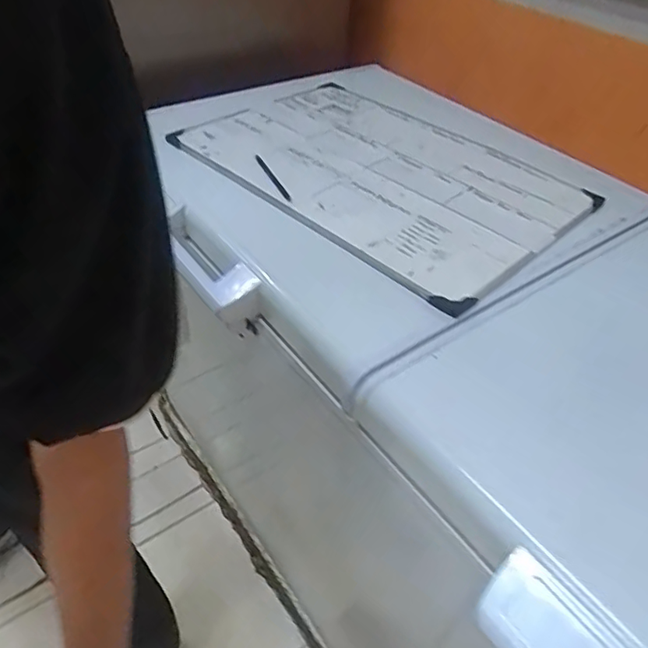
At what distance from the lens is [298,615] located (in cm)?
113.4

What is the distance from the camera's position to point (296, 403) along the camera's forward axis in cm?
99.0

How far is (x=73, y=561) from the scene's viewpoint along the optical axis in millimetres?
384

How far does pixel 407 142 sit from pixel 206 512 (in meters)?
0.985

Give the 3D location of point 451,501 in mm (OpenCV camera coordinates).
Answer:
(117, 163, 485)

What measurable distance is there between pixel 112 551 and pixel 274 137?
702mm

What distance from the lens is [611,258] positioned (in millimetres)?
719

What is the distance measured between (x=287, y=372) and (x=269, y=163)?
38.8cm

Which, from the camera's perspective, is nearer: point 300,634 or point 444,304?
point 444,304

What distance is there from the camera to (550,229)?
2.422ft

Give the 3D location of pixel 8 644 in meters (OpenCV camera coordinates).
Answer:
(-0.645, 0.656, 1.083)

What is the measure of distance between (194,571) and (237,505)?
0.171 m

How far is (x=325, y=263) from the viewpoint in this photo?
2.238 feet

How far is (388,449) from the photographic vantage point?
0.538 metres

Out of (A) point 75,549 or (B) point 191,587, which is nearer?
(A) point 75,549

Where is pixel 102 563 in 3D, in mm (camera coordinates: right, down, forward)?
(-159, 172, 381)

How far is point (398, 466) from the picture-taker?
0.534 meters

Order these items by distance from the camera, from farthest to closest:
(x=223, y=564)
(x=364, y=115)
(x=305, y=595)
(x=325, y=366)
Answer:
(x=223, y=564), (x=305, y=595), (x=364, y=115), (x=325, y=366)

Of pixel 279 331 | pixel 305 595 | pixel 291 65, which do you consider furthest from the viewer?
pixel 291 65

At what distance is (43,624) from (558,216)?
1.254 m

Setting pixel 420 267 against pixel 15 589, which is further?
pixel 15 589

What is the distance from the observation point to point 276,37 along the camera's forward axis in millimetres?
1604

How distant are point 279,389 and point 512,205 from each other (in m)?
0.530
